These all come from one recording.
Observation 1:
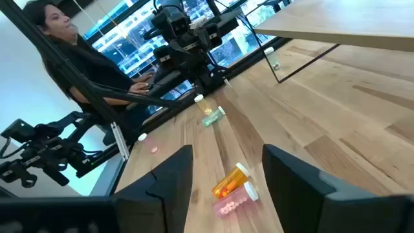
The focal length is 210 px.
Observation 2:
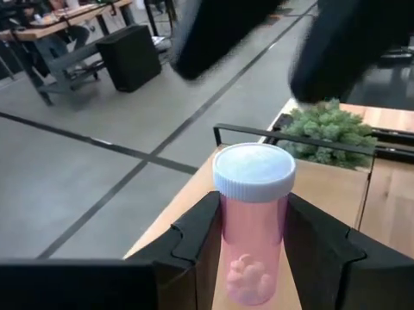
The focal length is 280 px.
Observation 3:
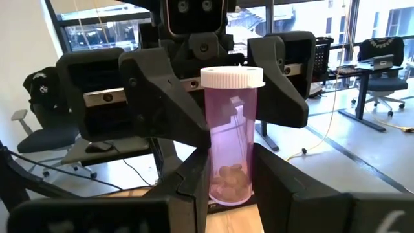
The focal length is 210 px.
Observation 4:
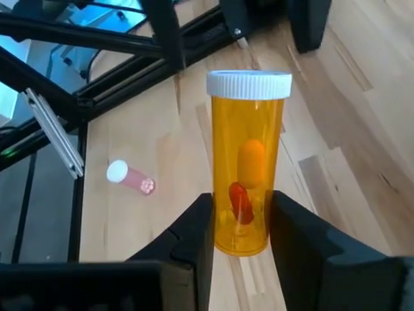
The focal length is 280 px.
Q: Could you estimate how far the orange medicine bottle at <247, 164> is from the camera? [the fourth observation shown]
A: 8.8 cm
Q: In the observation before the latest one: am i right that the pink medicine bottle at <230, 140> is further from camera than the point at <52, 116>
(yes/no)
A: no
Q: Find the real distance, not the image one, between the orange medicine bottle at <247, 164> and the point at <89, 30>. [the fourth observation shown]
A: 37.7 cm
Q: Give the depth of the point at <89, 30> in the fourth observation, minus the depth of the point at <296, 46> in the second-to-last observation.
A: 21.0 cm
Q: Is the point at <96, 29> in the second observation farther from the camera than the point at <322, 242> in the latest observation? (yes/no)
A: yes
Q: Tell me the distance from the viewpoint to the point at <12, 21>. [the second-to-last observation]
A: 238.3 cm
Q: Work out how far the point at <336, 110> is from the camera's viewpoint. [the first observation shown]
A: 33.4 cm
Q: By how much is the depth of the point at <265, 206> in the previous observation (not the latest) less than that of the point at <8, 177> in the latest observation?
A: 207.4 cm
